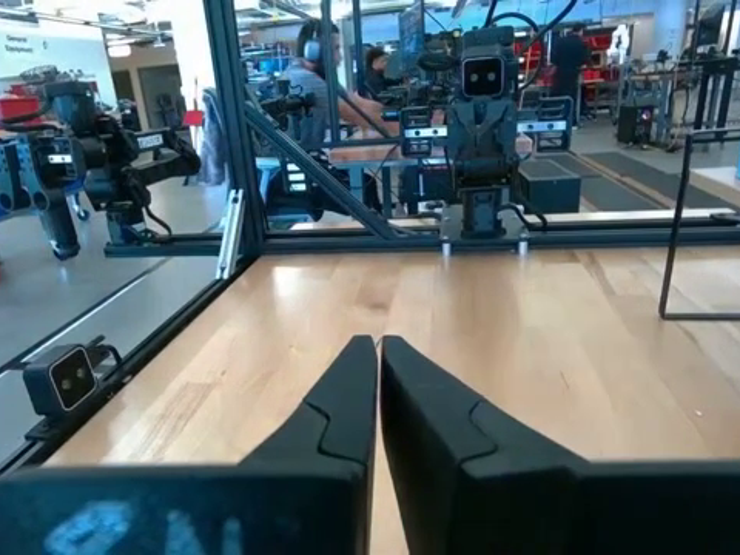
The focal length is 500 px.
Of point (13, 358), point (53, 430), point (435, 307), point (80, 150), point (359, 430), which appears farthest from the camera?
point (13, 358)

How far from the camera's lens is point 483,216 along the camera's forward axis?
0.747 metres

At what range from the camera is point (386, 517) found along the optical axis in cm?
30.3

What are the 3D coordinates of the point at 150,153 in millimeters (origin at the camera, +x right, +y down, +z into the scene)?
(-416, -235, 909)

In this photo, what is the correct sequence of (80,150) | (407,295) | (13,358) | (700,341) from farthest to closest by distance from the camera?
(13,358) → (80,150) → (407,295) → (700,341)

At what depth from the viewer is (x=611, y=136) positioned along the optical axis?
5376 mm

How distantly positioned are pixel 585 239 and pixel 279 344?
18.70 inches

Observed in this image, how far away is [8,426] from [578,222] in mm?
2092

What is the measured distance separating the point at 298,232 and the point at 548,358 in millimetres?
516

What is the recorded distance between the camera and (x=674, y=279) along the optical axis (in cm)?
60.9

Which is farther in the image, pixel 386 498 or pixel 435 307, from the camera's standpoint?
pixel 435 307

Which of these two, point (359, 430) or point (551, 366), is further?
point (551, 366)

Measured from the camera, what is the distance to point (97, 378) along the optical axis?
446 mm

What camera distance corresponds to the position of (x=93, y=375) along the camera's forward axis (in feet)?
1.410

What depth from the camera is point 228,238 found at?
29.04 inches

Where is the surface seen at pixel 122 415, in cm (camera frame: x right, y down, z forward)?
(-21.5, 12.0, 41.7)

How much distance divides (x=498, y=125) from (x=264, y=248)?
1.412ft

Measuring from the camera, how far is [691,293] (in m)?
0.570

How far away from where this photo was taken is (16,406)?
76.10 inches

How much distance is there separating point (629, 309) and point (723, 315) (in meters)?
0.081

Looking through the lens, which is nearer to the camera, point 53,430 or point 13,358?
point 53,430

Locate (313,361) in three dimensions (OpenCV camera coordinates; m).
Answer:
(-0.056, 0.082, 0.483)

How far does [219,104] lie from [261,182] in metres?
0.142
